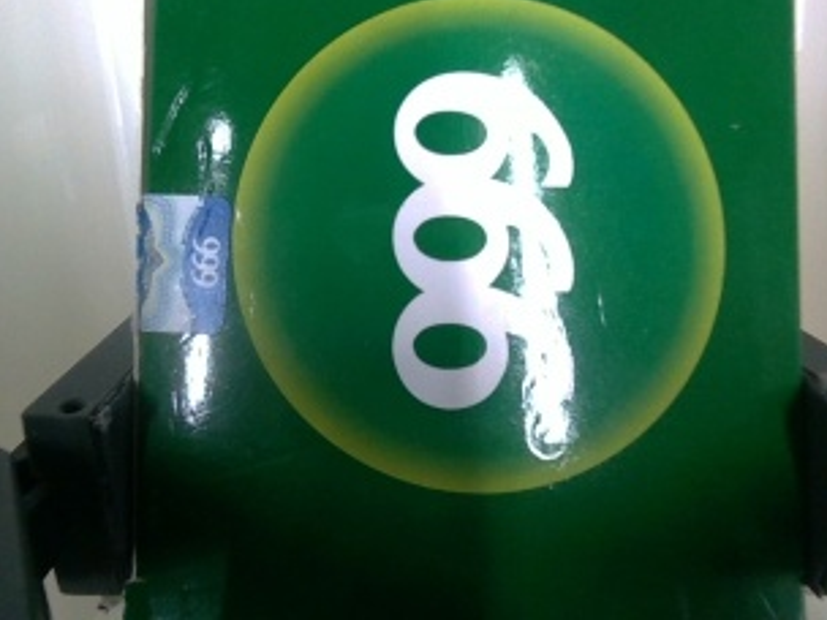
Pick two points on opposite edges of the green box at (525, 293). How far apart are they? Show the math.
Physical size ≈ 8.1 cm
Opposite edges: (140, 293), (795, 293)
Apparent size = 795 - 140 = 655 px
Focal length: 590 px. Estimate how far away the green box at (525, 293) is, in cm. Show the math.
Depth = focal length * physical size / apparent size = 590 * 8.1 / 655 = 7.3 cm
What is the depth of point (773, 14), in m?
0.073
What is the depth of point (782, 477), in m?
0.073
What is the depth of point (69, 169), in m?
0.154
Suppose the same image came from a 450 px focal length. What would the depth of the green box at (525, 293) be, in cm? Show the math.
Depth = focal length * physical size / apparent size = 450 * 8.1 / 655 = 5.6 cm
